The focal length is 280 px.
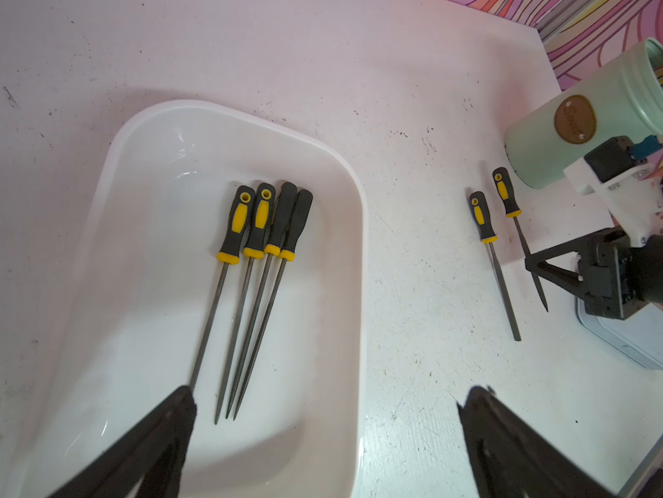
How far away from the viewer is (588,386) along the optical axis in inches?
14.99

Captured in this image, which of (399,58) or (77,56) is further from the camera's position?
(399,58)

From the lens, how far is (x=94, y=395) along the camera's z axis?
170 millimetres

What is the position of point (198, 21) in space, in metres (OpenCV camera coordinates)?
(-0.128, -0.205, 0.263)

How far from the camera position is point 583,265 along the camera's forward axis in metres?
0.279

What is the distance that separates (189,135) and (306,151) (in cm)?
8.4

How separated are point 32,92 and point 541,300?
0.559 meters

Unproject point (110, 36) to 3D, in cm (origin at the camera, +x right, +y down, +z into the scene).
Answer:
(-18.4, -16.5, 22.6)

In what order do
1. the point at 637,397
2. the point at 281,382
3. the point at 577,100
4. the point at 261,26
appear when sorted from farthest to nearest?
the point at 637,397, the point at 577,100, the point at 261,26, the point at 281,382

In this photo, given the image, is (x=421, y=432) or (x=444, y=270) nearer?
(x=421, y=432)

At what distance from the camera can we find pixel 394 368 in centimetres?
26.8

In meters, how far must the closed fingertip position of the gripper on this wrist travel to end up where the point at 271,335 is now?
0.139

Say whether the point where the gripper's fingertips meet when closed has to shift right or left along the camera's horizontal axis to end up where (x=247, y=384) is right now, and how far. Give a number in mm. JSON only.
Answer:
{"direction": "left", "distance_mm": 62}

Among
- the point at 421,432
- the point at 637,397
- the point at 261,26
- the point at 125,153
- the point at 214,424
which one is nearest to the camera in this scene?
the point at 125,153

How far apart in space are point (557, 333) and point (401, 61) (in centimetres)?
40.3

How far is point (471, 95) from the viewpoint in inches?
16.77

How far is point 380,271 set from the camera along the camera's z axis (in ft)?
0.935

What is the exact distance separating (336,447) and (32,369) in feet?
0.644

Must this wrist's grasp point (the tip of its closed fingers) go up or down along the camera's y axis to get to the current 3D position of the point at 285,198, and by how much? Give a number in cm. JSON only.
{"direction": "up", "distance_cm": 8.9}

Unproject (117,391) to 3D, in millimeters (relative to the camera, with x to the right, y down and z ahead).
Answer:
(-139, 87, 180)

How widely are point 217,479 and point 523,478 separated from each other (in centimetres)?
20.0

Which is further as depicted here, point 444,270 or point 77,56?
point 444,270

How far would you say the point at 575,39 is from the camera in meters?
0.576

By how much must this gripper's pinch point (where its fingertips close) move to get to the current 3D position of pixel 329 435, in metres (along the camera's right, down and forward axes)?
(0.000, 0.079, 0.111)

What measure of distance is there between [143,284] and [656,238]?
1.391 feet

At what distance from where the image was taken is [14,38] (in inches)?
7.78

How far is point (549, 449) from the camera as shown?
0.067 meters
